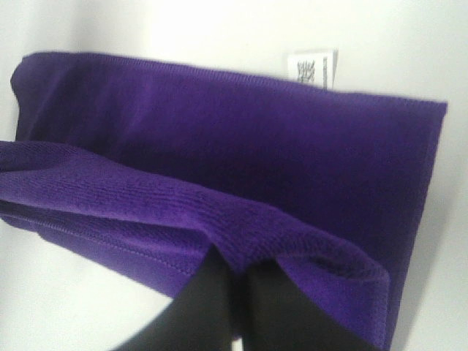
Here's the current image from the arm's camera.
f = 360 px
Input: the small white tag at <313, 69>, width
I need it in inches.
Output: Looks like 0.7 in.
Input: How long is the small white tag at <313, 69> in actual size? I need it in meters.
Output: Estimated 0.027 m.
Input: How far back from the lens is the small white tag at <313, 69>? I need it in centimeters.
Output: Around 20.4 cm.
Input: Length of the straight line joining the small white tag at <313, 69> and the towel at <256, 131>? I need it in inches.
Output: 1.9 in
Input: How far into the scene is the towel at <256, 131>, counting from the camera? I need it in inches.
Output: Depth: 8.6 in.
